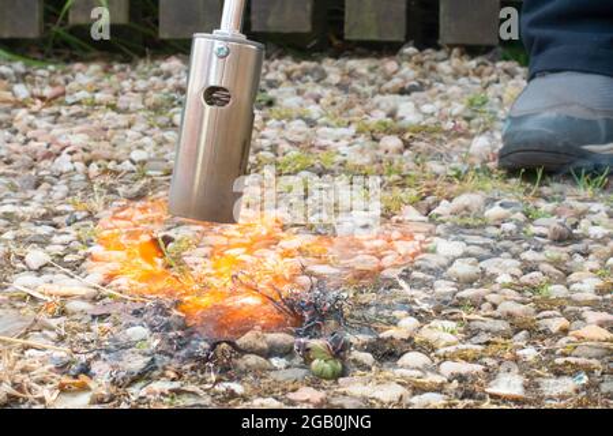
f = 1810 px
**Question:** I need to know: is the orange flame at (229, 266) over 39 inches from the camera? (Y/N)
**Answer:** Y.

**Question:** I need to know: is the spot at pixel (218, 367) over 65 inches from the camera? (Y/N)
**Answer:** N.

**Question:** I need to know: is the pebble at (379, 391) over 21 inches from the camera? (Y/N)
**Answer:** Y.

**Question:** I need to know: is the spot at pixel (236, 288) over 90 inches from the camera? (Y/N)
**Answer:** N.

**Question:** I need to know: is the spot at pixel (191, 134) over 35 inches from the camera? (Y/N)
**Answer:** Y.

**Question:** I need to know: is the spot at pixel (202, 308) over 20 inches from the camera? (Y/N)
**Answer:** Y.

